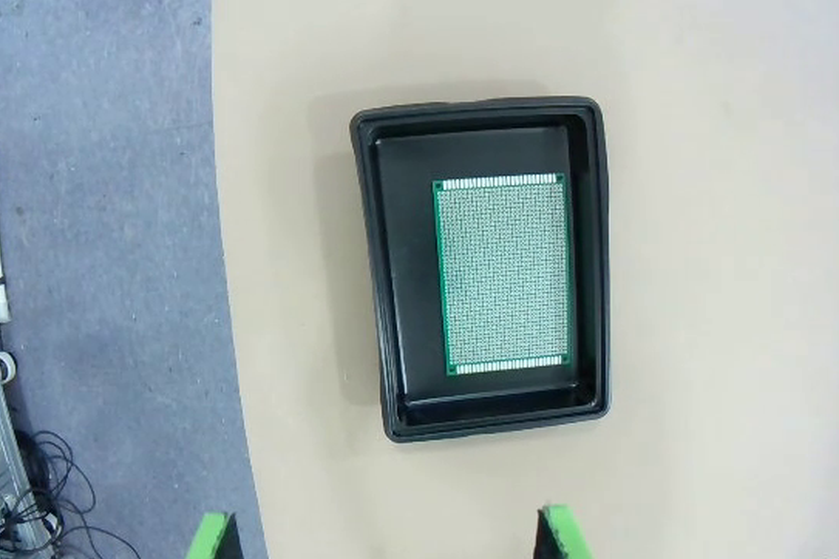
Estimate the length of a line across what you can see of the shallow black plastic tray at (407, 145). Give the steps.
True span ≈ 13.3 cm
Opposite edges: (373, 277), (607, 251)
Apparent span = sqrt((607 - 373)^2 + (277 - 251)^2) = 235 px
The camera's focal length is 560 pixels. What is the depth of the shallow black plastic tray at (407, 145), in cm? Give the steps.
Depth = focal length * true span / apparent span = 560 * 13.3 / 235 = 31.7 cm
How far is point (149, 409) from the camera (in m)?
1.299
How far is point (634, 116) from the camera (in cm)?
30.2
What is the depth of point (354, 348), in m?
0.345
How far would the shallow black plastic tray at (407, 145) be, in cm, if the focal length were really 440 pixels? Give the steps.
Depth = focal length * true span / apparent span = 440 * 13.3 / 235 = 24.9 cm
